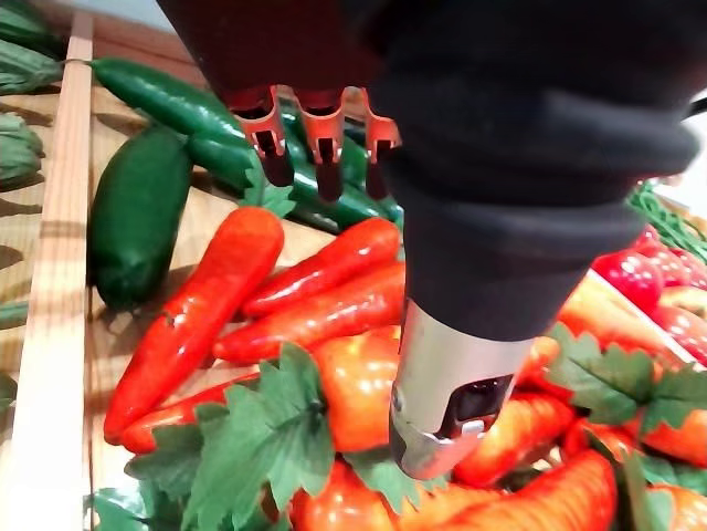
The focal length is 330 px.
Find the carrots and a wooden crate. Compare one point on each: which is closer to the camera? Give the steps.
Carrots: pixel (200, 311), depth ≈ 17.5 cm
Wooden crate: pixel (50, 333), depth ≈ 12.1 cm
Compare the depths: 12.1 < 17.5
Answer: wooden crate
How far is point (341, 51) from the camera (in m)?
0.075
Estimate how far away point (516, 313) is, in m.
0.063
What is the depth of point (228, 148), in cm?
28.2
